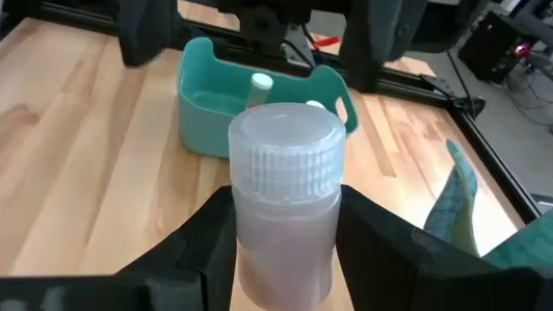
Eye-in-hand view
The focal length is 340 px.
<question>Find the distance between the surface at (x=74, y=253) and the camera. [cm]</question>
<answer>The camera is 27.1 cm from the surface at (x=74, y=253).</answer>
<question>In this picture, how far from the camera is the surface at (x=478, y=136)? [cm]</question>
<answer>58.6 cm.</answer>
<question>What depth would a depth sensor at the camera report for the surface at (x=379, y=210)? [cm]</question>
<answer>About 8.7 cm from the camera.</answer>
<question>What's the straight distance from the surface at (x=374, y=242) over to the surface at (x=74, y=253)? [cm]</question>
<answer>That's roughly 27.7 cm.</answer>
